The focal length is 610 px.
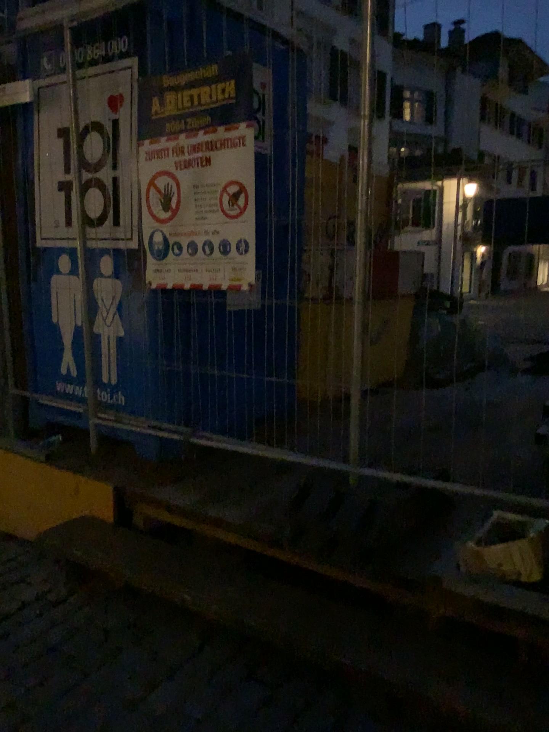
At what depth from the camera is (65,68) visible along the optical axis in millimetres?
2975

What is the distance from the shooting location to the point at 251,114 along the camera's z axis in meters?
2.25

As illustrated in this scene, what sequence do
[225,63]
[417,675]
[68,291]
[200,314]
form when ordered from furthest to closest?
[68,291]
[200,314]
[225,63]
[417,675]

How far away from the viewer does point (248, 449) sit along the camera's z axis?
2.35 metres

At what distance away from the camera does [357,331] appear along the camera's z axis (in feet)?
6.90

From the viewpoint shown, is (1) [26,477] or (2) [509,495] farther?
(1) [26,477]

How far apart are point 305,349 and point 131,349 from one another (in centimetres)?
104

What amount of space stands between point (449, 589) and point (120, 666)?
3.89ft

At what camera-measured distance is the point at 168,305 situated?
274 centimetres

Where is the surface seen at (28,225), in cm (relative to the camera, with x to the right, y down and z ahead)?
(-135, -73, 337)

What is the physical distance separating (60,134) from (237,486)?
1.95 metres

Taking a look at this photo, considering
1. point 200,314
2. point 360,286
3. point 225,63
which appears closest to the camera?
point 360,286

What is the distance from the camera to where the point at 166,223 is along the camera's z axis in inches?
100

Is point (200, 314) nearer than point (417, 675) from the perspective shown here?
No

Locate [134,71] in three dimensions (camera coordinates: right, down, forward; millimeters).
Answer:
(-604, -1246, 2646)

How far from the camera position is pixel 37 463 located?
3195 mm

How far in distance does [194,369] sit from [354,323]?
90 cm

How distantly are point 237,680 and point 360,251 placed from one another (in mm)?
1499

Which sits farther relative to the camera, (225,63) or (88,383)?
(88,383)

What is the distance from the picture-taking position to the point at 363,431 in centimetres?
218

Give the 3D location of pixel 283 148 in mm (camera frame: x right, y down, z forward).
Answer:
(54, -1155, 3359)

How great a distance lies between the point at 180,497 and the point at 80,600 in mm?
607

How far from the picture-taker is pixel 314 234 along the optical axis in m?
2.14
